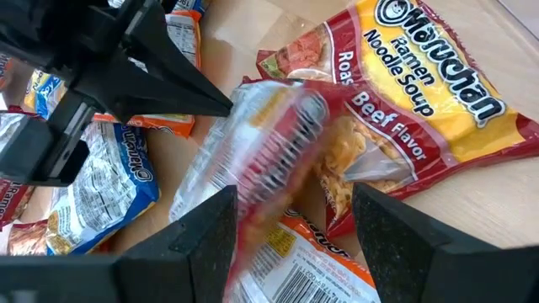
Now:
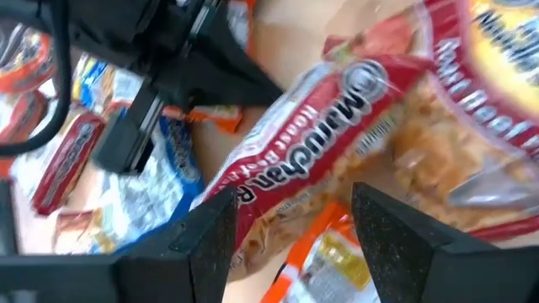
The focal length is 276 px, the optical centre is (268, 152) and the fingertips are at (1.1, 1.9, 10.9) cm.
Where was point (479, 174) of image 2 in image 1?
[363, 155]
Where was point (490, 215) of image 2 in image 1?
[377, 187]
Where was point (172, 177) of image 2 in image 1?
[126, 179]
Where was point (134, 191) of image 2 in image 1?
[89, 195]
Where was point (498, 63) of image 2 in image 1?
[378, 68]
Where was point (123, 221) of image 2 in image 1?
[79, 223]
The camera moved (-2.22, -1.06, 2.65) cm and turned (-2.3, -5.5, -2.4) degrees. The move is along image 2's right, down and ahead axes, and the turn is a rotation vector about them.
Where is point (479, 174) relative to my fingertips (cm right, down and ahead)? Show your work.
In image 1: (363, 155)
Lens distortion: small
Corrected for the turn = (363, 155) rotated by (2.3, 5.5, 2.4) degrees = (394, 149)
Shift in x = 394 − 479 = -85 px
Pixels from centre = 394 − 268 = 126 px
Depth = (focal length × move right − pixels from centre × move ahead) ÷ shift = (276 × (-2.22) − 126 × 2.65) ÷ (-85) = (-612.72 − 333.9) ÷ (-85) = -946.62 ÷ (-85) = 11.1 cm
Right of the camera = (x − centre x) × depth ÷ focal length = (479 − 268) × 11.1 ÷ 276 = 8.5 cm
Down from the camera = (y − centre y) × depth ÷ focal length = (174 − 152) × 11.1 ÷ 276 = 0.9 cm
From the fingertips = (right, down, depth) − fingertips = (8.5, 0.9, 11.1) − (1.1, 1.9, 10.9) = (7.4, -1.0, 0.2) cm
Between the fingers? no
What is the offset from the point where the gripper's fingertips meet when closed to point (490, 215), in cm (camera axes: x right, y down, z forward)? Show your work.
In image 1: (377, 187)
Lens distortion: small
Corrected for the turn = (377, 187) rotated by (2.3, 5.5, 2.4) degrees = (407, 182)
Shift in x = 407 − 490 = -83 px
Pixels from centre = 407 − 268 = 139 px
Depth = (focal length × move right − pixels from centre × move ahead) ÷ shift = (276 × (-2.22) − 139 × 2.65) ÷ (-83) = (-612.72 − 368.35) ÷ (-83) = -981.07 ÷ (-83) = 11.8 cm
Right of the camera ≈ 9.6 cm
Down from the camera ≈ 2.8 cm
From the fingertips = (right, down, depth) − fingertips = (9.6, 2.8, 11.8) − (1.1, 1.9, 10.9) = (8.5, 0.9, 0.9) cm
Between the fingers? no
